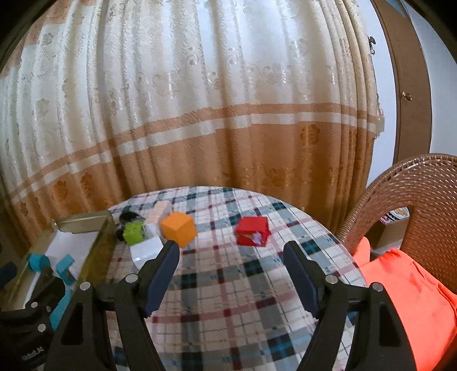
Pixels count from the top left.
Would a coin placed midway between the green block at (134, 235) and the red cube at (253, 232) be on the left of the red cube at (253, 232) in the photo? -> yes
If the orange cube at (178, 227) were moved slightly rightward in the frame, would it get farther from the red cube at (253, 232) in the image? -> no
